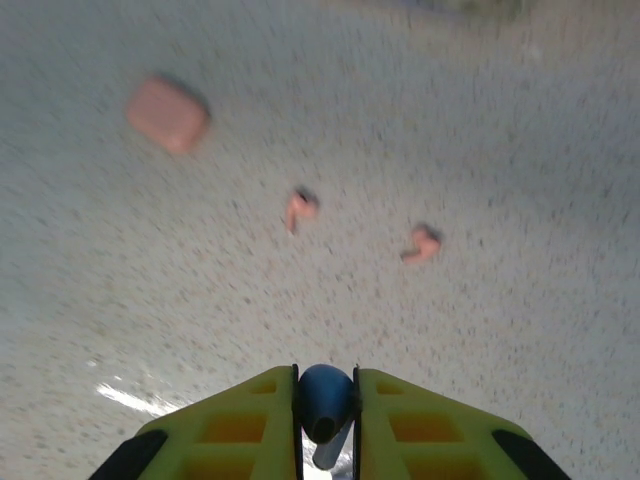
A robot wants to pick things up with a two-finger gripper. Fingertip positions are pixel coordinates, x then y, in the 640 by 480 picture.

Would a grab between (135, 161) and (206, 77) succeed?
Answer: Yes

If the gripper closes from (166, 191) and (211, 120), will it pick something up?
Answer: No

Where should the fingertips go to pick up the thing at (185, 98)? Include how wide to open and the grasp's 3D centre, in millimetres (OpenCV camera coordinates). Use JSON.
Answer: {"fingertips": [[148, 154], [195, 85]], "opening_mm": 65, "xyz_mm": [-117, -97, 305]}

